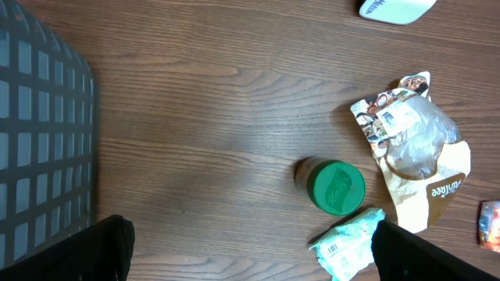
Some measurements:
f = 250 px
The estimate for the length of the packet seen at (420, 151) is 19 centimetres.
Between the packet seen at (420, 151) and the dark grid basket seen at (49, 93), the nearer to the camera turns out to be the dark grid basket.
